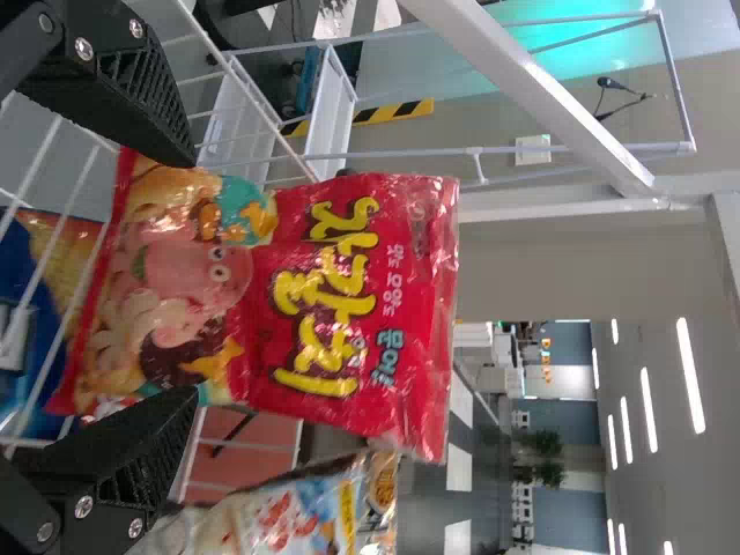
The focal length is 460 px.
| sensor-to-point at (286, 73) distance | 231 centimeters |
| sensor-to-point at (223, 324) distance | 24 centimeters |
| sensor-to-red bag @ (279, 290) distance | 24 centimeters |
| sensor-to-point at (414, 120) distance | 185 centimeters |
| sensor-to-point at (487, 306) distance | 198 centimeters |
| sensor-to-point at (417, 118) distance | 185 centimeters |
